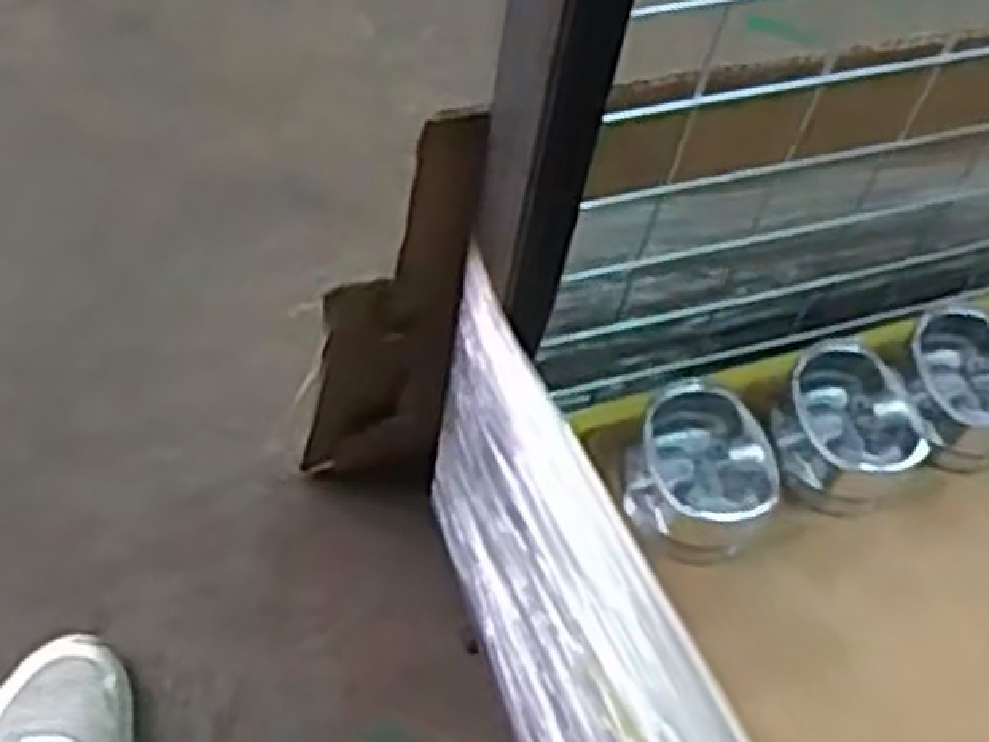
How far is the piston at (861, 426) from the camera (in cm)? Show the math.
Endpoints: (806, 350), (887, 496)
Real span ≈ 8.8 cm
Span in pixels = √((887 - 806)² + (496 - 350)²) = 167 px
Focal length ≈ 1250 px
Distance from the camera = focal length · real span / span in pixels = 1250 · 8.8 / 167 = 65.9 cm
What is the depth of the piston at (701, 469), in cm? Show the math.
Endpoints: (700, 381), (700, 559)
Real span ≈ 9.1 cm
Span in pixels = 559 - 381 = 178 px
Distance from the camera = focal length · real span / span in pixels = 1250 · 9.1 / 178 = 63.9 cm
